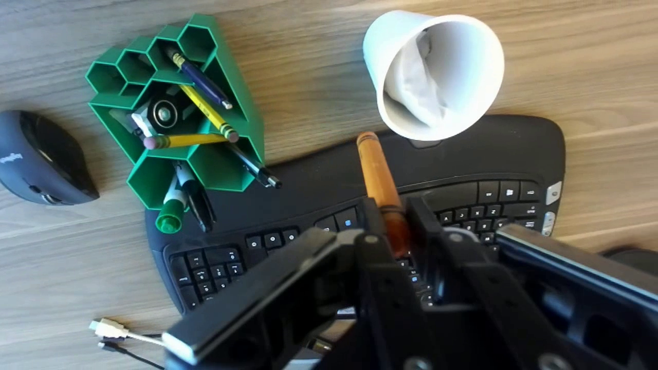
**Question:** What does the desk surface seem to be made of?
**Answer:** It seems to be made of wood or a wood-look laminate.

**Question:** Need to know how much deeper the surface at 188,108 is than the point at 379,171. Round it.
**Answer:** 0.11 m

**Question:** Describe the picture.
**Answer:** A robot gripper holds an orange-brown stick-like object over a black keyboard on a desk, with a green holder of pens and pencils, a white cup, a mouse and some cables around it.

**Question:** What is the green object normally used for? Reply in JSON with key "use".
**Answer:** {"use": "holding pens and pencils"}

